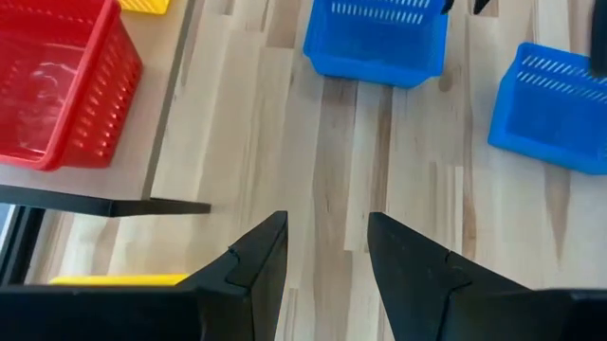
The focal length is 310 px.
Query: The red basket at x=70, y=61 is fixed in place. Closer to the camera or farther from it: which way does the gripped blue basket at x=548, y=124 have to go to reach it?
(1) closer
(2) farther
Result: (1) closer
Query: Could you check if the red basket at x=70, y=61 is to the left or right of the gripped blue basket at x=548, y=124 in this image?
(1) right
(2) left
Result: (2) left
